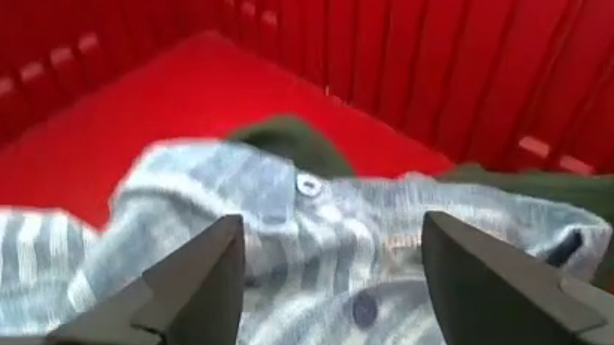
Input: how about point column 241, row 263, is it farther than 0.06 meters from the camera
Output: yes
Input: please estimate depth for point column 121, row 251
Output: 0.208 meters
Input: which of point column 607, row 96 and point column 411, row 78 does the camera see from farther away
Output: point column 411, row 78
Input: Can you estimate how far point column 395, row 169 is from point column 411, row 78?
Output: 0.088 meters
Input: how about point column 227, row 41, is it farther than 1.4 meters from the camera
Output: no
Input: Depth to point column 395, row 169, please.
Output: 0.475 meters
